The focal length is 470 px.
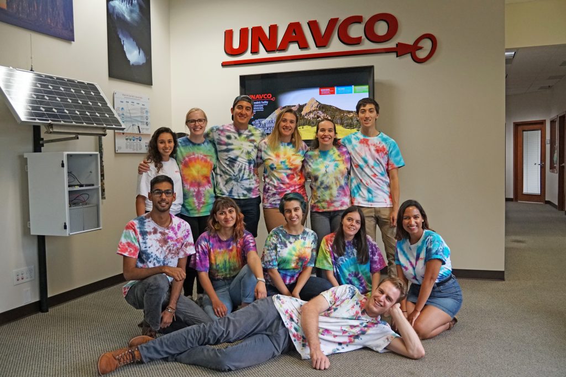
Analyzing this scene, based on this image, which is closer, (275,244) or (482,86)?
(275,244)

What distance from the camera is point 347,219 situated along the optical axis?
2955 mm

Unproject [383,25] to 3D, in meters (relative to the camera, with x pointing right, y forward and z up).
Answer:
(0.96, 4.45, 1.55)

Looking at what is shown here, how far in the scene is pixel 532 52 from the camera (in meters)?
6.88

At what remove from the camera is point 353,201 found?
3.59 meters

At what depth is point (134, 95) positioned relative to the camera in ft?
14.7

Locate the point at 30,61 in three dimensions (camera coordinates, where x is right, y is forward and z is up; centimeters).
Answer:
(-185, 345, 93)

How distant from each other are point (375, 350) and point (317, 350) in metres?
0.41

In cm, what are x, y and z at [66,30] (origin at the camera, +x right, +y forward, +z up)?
(-172, 374, 126)

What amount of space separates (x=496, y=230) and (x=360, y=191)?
1612 mm

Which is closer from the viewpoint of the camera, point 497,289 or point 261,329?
point 261,329

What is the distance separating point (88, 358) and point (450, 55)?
3.81m

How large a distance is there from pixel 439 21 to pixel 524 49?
223 centimetres

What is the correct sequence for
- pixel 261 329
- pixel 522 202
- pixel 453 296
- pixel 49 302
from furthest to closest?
pixel 522 202
pixel 49 302
pixel 453 296
pixel 261 329

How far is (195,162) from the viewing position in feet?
11.3

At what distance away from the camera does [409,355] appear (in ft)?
8.41

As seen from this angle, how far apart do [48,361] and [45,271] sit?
1021mm

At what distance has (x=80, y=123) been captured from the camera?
10.9ft

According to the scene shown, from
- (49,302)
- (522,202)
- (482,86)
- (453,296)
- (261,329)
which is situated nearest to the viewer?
(261,329)

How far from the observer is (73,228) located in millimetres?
3459

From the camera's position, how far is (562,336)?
2.89m

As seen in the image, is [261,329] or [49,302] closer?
[261,329]

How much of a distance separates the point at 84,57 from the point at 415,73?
2.95 m
